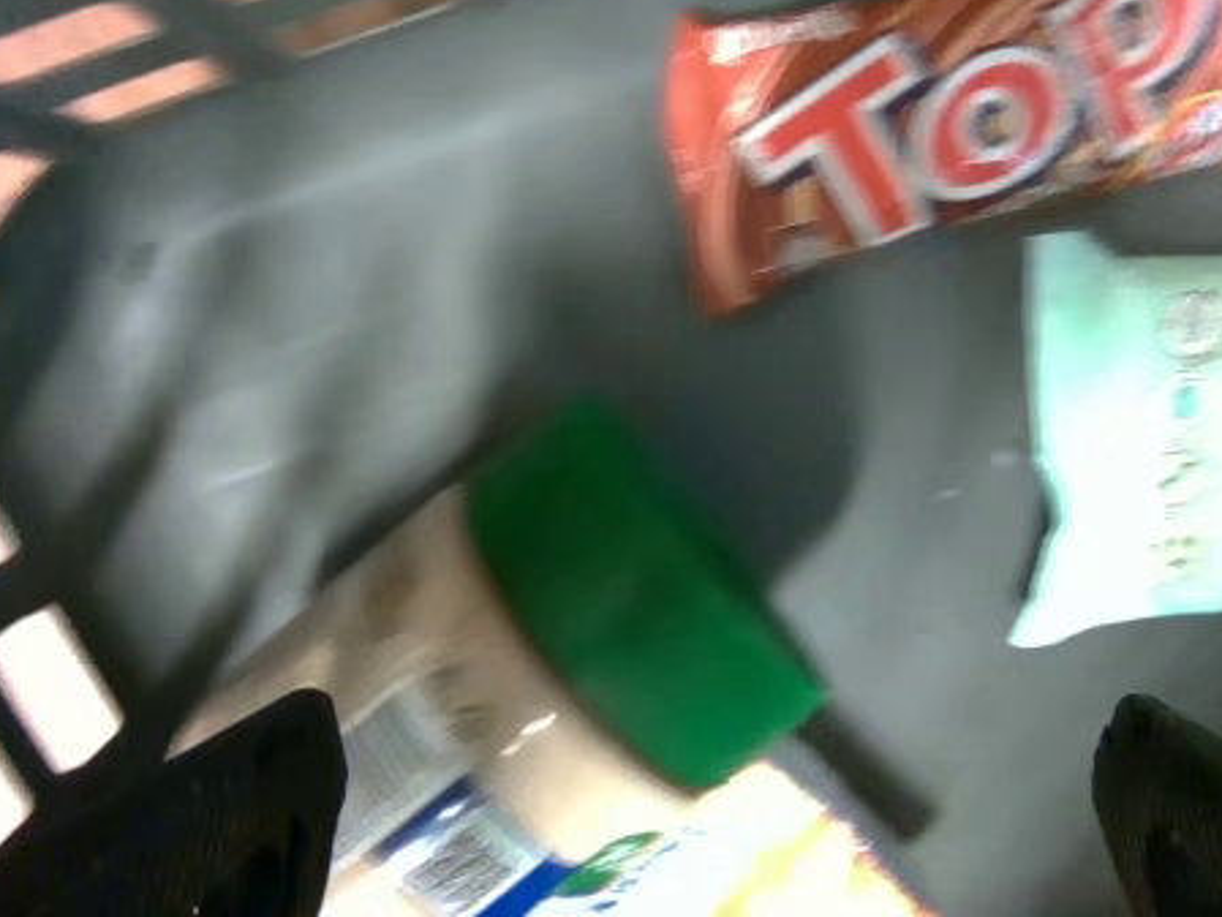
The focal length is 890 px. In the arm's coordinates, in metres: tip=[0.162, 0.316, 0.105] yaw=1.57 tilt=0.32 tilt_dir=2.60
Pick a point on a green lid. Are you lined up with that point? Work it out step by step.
Green lid: pixel (632, 599)
Going straight down, the gripper lands at: (675, 643)
Gap right in the picture ≈ -0.005 m
Gap up in the picture ≈ 0.006 m
Picture right, in the arm's axes = (cos(yaw), sin(yaw)) = (cos(1.57), sin(1.57)) = (0.001, 1.000)
Picture up, in the arm's axes = (-sin(yaw), cos(yaw)) = (-1.000, 0.001)
Move = gap right × picture right + gap up × picture up = -0.005 × (0.001, 1.000) + 0.006 × (-1.000, 0.001) = (-0.006, -0.005) m
Goal = tip + move = (0.162, 0.316) + (-0.006, -0.005) = (0.156, 0.311) m
Length of the move = √((-0.006)² + (-0.005)²) = 0.008 m
Lined up (within 0.02 m)? 0.008 < 0.02, so yes
